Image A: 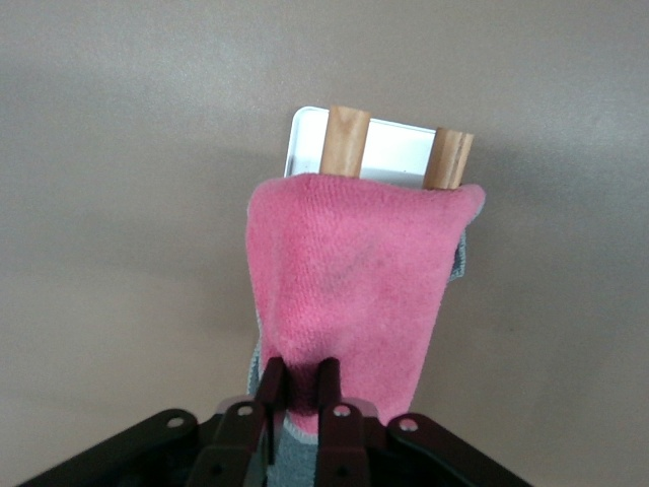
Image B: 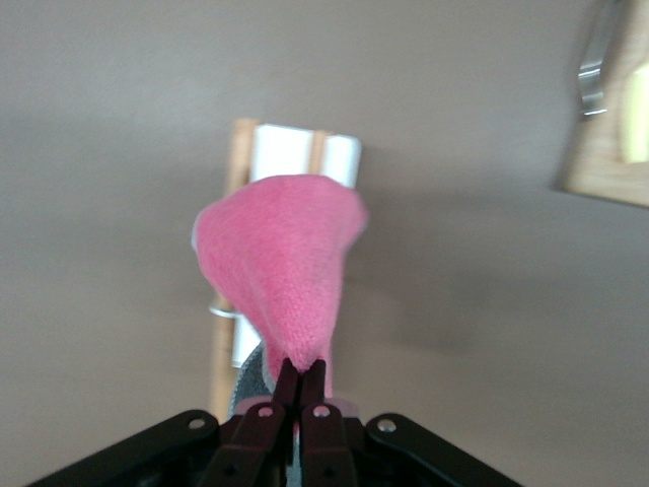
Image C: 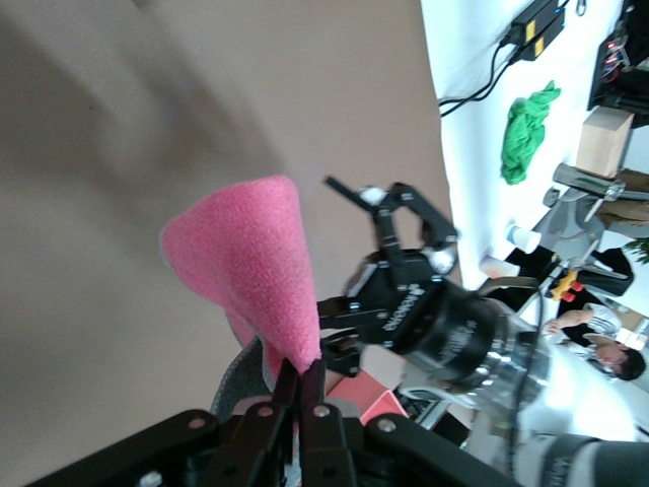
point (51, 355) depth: 442 mm.
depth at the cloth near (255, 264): 151 mm.
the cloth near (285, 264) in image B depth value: 151 mm.
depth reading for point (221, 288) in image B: 164 mm.
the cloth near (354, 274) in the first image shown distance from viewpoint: 146 mm.
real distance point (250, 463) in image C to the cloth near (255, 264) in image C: 77 mm.
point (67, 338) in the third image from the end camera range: 315 mm.
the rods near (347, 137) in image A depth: 133 mm.
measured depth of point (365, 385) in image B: 411 mm.
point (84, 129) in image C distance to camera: 365 mm.
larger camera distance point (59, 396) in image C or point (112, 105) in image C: Point (59, 396) in image C.
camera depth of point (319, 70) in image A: 244 mm.
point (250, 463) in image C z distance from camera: 88 mm.
